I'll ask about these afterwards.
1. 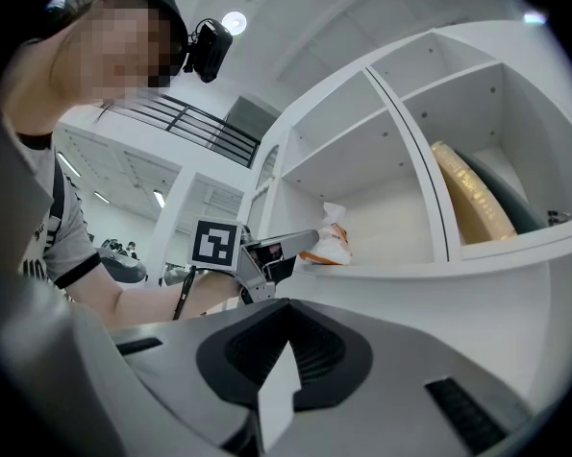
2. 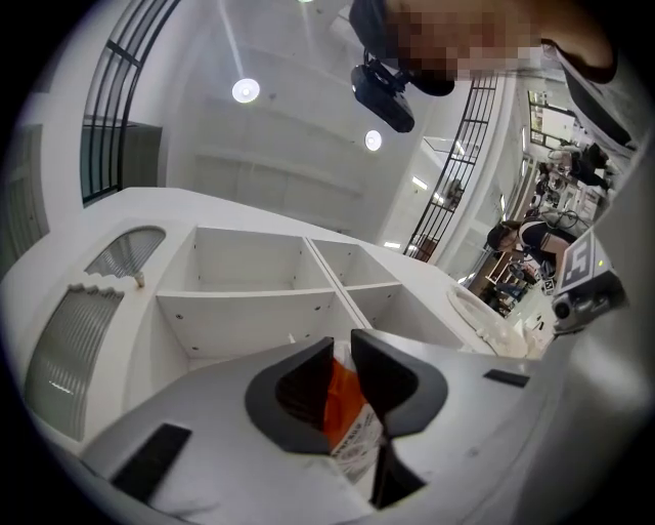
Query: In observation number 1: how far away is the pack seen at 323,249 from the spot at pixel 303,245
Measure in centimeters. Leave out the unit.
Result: 4.0
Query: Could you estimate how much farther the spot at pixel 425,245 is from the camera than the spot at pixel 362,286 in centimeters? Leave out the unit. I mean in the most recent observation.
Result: 301.1
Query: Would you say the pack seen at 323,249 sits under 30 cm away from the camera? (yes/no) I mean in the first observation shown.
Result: yes
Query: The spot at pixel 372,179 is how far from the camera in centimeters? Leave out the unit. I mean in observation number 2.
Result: 338.5
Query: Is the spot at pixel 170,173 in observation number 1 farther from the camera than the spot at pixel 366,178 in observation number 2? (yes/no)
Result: no
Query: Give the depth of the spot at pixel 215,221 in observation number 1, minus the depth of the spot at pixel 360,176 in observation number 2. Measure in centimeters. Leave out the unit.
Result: -319.0
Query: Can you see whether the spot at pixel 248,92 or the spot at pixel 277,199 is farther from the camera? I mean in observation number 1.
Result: spot at pixel 248,92
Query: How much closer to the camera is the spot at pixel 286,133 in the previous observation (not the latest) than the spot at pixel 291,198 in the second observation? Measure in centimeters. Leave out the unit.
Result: 240.0
